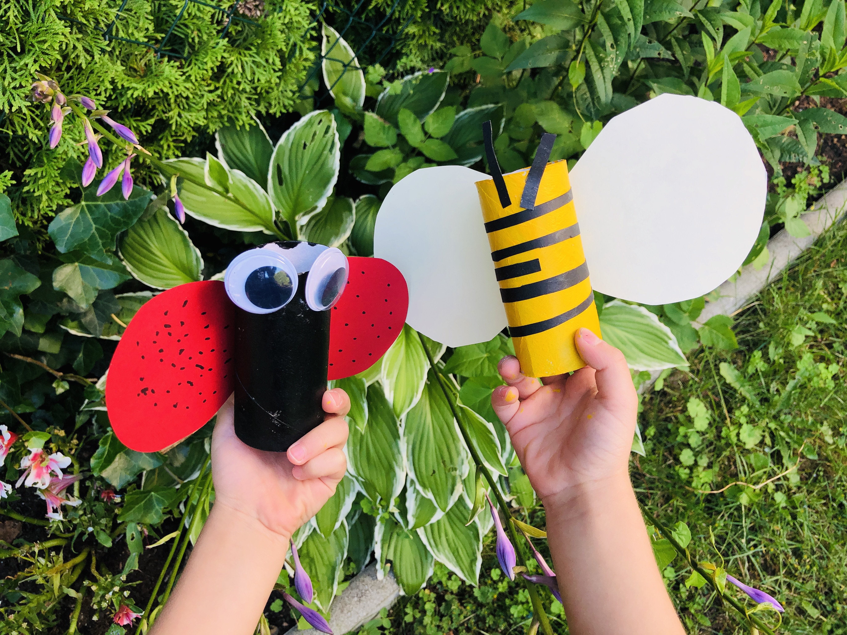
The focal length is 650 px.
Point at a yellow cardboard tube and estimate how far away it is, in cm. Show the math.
Position in the image: (540, 271)
Opposite edges: (525, 169), (557, 374)
Size in pixels = √((557 − 525)² + (374 − 169)²) = 207 px
True size ≈ 9.9 cm
Distance = focal length × true size / size in pixels = 650 × 9.9 / 207 = 31.1 cm
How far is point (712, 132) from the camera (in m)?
0.319
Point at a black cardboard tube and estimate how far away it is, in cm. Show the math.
Position in the image: (279, 372)
Opposite edges: (268, 450), (300, 273)
Size in pixels = √((300 − 268)² + (450 − 273)²) = 180 px
True size ≈ 8.3 cm
Distance = focal length × true size / size in pixels = 650 × 8.3 / 180 = 30.0 cm
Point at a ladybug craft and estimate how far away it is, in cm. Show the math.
Position in the image: (253, 345)
Opposite edges: (108, 408), (403, 281)
Size in pixels = √((403 − 108)² + (408 − 281)²) = 321 px
True size ≈ 14.8 cm
Distance = focal length × true size / size in pixels = 650 × 14.8 / 321 = 30.0 cm
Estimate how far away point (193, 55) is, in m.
0.429
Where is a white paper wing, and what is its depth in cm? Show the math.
Position in the image: (667, 201)
Opposite edges: (622, 297), (713, 104)
Size in pixels = √((713 − 622)² + (297 − 104)²) = 213 px
True size ≈ 10.6 cm
Distance = focal length × true size / size in pixels = 650 × 10.6 / 213 = 32.3 cm
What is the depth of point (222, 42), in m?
0.431
